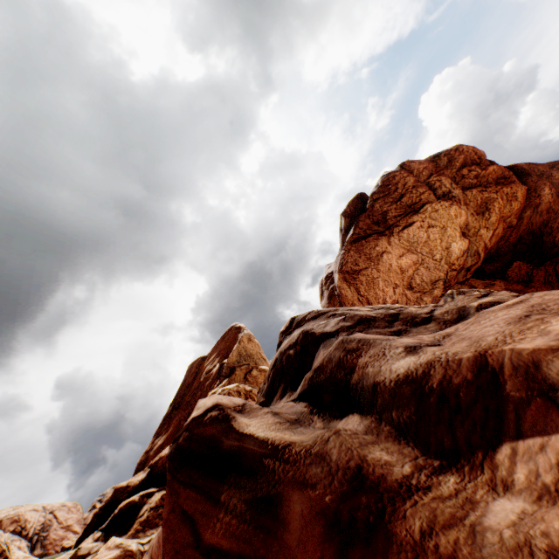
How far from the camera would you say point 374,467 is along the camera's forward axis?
3.74m

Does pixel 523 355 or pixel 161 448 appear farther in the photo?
pixel 161 448

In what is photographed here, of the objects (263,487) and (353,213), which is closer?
(263,487)

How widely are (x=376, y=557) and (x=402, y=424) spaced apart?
5.48 ft

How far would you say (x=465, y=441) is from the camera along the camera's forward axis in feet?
11.3

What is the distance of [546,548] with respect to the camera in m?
2.30

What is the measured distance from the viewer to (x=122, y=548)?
11258 millimetres

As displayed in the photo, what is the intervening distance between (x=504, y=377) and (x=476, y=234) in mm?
29235

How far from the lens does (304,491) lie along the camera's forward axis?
388cm

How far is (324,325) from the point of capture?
9398 millimetres

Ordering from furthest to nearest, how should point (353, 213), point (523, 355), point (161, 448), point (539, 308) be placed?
1. point (353, 213)
2. point (161, 448)
3. point (539, 308)
4. point (523, 355)

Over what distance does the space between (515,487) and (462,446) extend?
668 millimetres

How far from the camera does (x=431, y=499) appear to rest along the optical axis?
312 centimetres

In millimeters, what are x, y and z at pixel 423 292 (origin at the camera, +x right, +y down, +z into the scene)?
(13904, 1226, 27047)

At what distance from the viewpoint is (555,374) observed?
10.0ft

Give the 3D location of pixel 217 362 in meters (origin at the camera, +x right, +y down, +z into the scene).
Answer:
(-5.51, 7.35, 24.64)

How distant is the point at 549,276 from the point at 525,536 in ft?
128

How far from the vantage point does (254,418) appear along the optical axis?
612cm

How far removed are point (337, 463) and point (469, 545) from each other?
1.68m

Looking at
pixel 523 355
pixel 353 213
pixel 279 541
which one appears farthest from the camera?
pixel 353 213

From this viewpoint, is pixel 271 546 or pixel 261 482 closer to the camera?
pixel 271 546

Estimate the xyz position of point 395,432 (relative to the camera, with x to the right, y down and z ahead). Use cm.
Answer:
(176, 233, 425)

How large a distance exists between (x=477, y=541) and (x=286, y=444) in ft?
9.38
